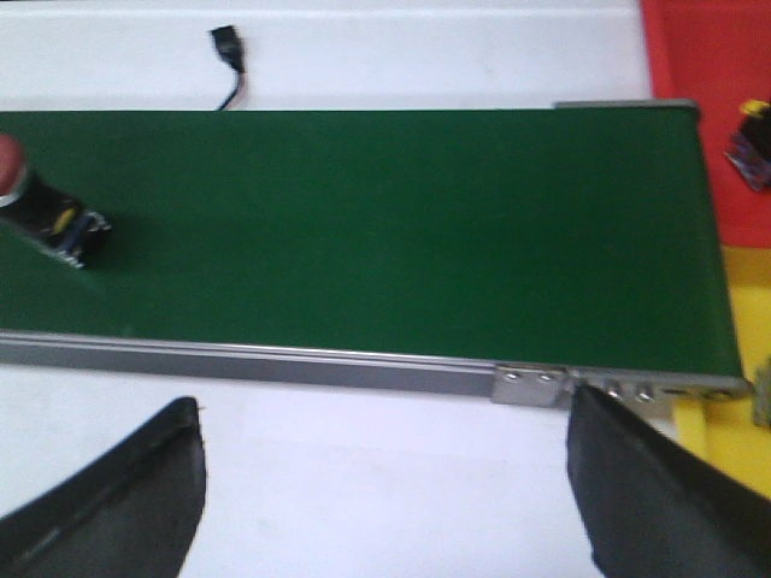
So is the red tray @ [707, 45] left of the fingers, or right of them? Right.
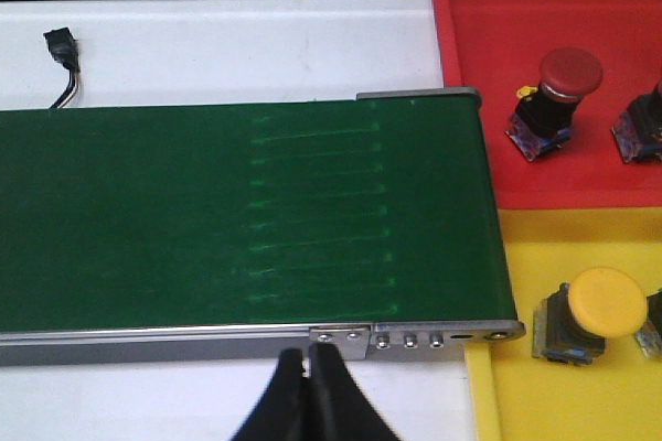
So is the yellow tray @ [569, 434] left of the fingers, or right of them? Right.
